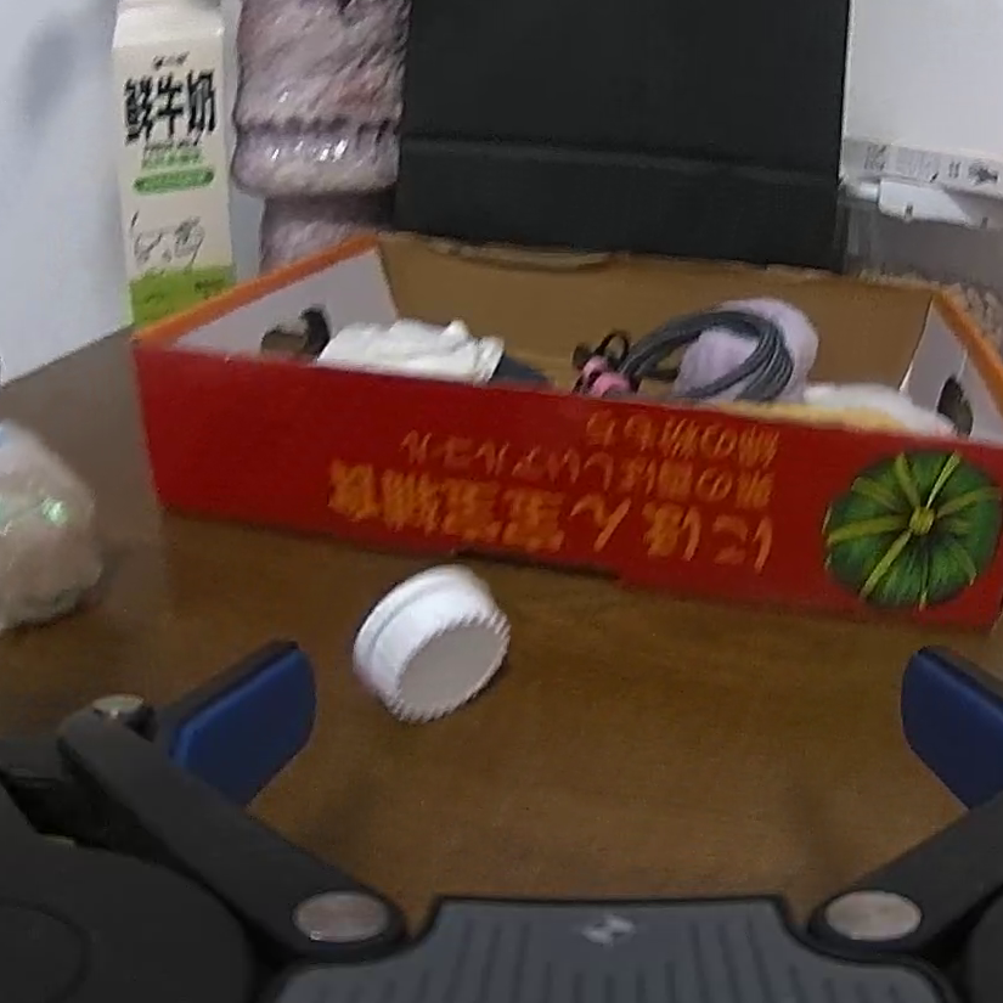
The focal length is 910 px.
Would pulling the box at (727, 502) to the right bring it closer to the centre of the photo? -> no
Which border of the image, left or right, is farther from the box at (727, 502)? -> left
